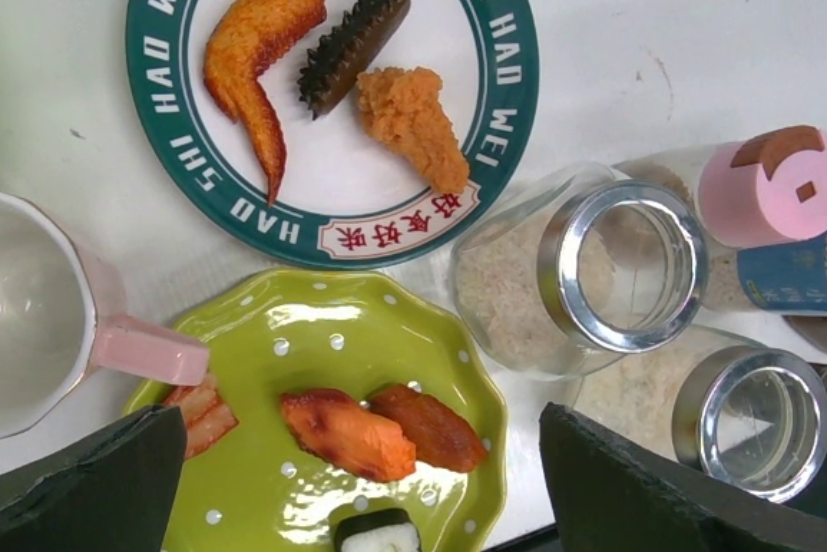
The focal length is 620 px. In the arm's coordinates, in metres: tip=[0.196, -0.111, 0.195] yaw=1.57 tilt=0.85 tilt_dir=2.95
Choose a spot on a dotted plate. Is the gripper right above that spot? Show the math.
Dotted plate: at (308, 329)
Where the gripper would land: (292, 364)
Offset right in the picture ≈ 0.008 m
Offset up in the picture ≈ 0.018 m
Picture right, in the arm's axes = (cos(yaw), sin(yaw)) = (cos(1.57), sin(1.57)) = (0.001, 1.000)
Picture up, in the arm's axes = (-sin(yaw), cos(yaw)) = (-1.000, 0.001)
Move = offset right × picture right + offset up × picture up = 0.008 × (0.001, 1.000) + 0.018 × (-1.000, 0.001) = (-0.018, 0.008) m
Target = tip + move = (0.196, -0.111) + (-0.018, 0.008) = (0.178, -0.103) m
Distance to move = √((-0.018)² + 0.008²) = 0.01970 m
Lined up (within 0.02 m)? 0.01970 < 0.02, so yes
